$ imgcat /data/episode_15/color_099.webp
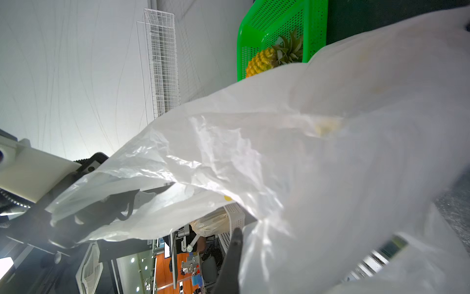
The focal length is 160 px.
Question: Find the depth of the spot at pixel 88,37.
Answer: approx. 56.5 centimetres

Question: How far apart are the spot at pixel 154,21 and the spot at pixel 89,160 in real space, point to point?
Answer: approx. 62.4 centimetres

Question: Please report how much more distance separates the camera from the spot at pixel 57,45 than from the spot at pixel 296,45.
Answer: approx. 12.8 centimetres

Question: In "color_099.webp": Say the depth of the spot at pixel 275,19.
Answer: approx. 53.7 centimetres

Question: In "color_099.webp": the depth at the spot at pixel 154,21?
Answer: approx. 60.0 centimetres

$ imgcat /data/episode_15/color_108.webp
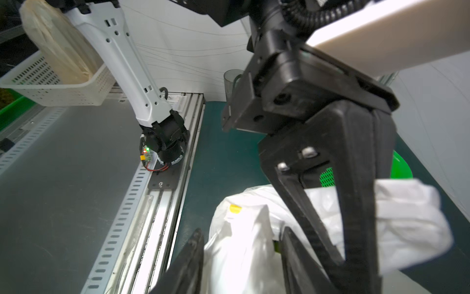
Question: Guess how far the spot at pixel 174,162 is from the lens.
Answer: approx. 46.6 centimetres

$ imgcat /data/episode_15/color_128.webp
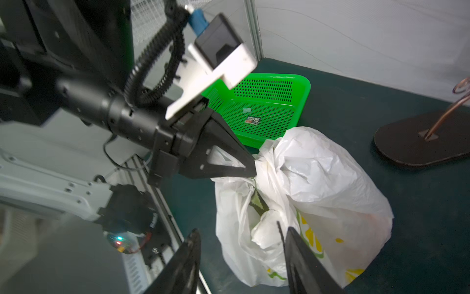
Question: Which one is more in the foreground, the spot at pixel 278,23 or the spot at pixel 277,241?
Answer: the spot at pixel 277,241

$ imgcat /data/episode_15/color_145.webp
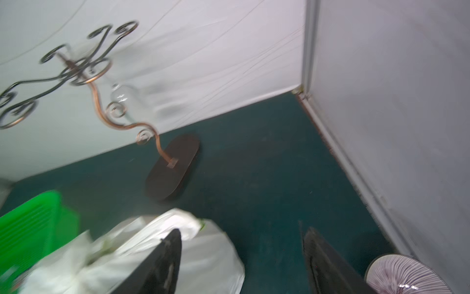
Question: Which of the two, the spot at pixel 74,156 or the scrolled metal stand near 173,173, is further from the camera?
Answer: the spot at pixel 74,156

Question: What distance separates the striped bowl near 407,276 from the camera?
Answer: approx. 26.1 centimetres

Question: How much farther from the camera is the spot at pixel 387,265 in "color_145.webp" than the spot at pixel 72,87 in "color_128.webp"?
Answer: 12.2 centimetres

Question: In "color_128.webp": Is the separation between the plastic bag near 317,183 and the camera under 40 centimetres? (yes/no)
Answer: yes

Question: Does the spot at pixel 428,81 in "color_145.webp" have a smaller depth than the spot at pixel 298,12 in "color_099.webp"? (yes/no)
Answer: yes

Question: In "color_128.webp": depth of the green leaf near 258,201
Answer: approx. 19.7 centimetres

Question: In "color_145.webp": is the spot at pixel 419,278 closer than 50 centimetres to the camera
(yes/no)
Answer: yes

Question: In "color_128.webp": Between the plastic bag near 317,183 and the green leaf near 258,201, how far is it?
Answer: approx. 6.9 centimetres

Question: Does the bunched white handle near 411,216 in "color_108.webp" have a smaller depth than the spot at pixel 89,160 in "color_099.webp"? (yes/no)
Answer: yes

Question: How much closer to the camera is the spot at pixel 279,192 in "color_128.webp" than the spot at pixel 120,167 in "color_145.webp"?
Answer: 41.0 centimetres

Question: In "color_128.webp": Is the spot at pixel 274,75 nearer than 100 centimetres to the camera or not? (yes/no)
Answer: yes

